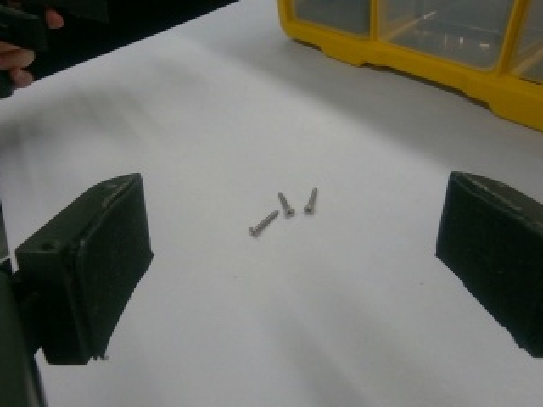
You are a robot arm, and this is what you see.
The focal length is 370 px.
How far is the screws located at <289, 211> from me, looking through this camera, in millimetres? approximately 242 mm
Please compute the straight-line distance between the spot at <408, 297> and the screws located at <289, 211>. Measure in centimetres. approximately 9.1 cm
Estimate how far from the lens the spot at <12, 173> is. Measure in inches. approximately 13.7 in
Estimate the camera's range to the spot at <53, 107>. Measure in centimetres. approximately 43.1 cm
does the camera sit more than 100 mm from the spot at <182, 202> yes
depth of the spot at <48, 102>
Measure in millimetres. approximately 444 mm
